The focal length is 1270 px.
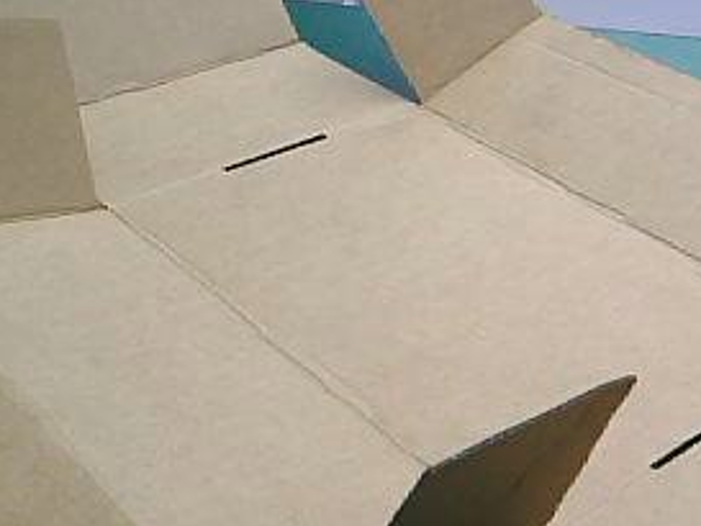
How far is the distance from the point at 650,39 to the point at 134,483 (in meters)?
0.461

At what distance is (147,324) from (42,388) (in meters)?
0.053

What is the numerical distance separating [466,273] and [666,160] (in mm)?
126

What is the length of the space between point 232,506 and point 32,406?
0.296 ft

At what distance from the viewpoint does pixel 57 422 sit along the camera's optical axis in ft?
1.513

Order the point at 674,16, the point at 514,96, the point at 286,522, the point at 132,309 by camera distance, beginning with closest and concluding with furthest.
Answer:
1. the point at 286,522
2. the point at 132,309
3. the point at 514,96
4. the point at 674,16

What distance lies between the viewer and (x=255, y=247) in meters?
0.562

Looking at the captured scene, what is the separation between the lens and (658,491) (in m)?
0.426

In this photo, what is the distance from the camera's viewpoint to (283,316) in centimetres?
51.8

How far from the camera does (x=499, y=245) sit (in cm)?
56.3

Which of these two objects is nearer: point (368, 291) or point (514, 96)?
point (368, 291)

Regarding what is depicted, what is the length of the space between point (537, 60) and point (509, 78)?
0.018 meters

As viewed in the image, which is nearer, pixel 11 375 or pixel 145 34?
pixel 11 375

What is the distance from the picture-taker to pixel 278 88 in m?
0.692

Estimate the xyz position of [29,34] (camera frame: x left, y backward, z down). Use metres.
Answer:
(0.133, -0.555, -0.095)

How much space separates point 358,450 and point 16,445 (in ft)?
0.382

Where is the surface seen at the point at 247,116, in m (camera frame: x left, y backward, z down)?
(0.052, -0.663, -0.075)

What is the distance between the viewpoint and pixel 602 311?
0.518 meters

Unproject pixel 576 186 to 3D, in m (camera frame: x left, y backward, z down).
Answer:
(-0.109, -0.604, -0.037)

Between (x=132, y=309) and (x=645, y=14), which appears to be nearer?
(x=132, y=309)

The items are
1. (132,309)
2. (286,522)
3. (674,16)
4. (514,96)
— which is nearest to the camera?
(286,522)

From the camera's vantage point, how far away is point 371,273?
544 mm

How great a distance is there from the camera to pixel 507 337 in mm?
504
